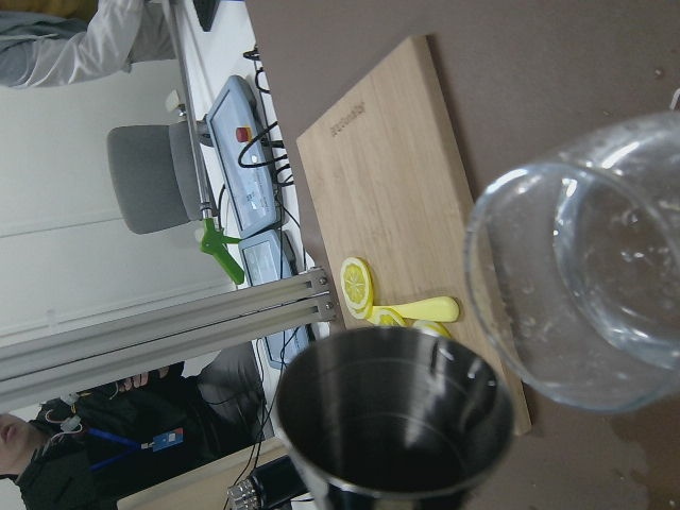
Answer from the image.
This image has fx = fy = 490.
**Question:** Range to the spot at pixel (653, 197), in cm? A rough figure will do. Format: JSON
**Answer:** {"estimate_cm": 14}

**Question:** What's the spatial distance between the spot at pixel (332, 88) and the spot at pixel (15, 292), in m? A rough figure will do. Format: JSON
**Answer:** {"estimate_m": 2.13}

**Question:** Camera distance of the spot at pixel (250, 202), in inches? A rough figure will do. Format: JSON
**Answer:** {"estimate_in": 41}

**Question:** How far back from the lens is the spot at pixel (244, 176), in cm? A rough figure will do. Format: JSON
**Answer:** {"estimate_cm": 102}

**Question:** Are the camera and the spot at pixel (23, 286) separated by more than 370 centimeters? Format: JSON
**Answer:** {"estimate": false}

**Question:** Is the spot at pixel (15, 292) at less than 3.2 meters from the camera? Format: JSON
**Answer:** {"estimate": true}

